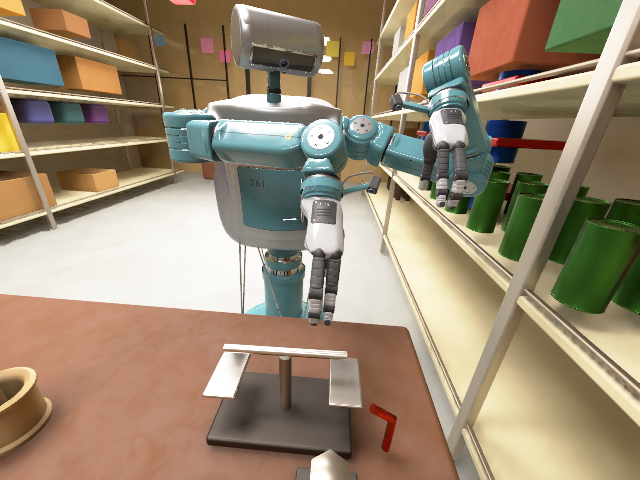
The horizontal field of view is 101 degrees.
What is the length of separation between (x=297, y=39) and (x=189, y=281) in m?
1.792

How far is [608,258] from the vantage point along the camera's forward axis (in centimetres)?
50.6

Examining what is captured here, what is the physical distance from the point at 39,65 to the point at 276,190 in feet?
11.299

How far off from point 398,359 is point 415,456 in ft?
0.491

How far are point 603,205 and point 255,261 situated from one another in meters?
2.059

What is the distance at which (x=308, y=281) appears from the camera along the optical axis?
6.655 ft

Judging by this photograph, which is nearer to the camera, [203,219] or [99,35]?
[203,219]

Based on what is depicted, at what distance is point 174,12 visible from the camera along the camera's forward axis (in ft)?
15.060

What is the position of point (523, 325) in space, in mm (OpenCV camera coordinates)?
(1066, 448, 1392)

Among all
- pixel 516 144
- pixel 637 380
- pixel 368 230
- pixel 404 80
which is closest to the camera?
pixel 637 380

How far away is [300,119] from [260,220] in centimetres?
31.2

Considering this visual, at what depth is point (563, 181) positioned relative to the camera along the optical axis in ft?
1.876

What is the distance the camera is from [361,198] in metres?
4.393

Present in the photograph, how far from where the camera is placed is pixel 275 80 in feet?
2.229

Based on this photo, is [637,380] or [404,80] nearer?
[637,380]

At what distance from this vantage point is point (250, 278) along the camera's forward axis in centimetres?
202.6

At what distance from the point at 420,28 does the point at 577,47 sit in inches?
51.65

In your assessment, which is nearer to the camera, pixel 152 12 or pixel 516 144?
pixel 516 144

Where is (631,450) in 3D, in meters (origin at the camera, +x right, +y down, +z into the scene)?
(1.007, 0.680, 0.859)

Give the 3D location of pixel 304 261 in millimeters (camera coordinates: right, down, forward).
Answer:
(-135, 187, 2315)

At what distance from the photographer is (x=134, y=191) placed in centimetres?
409.1

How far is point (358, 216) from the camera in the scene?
3.524 metres

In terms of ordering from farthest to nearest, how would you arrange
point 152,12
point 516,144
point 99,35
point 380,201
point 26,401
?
point 152,12 → point 99,35 → point 380,201 → point 516,144 → point 26,401
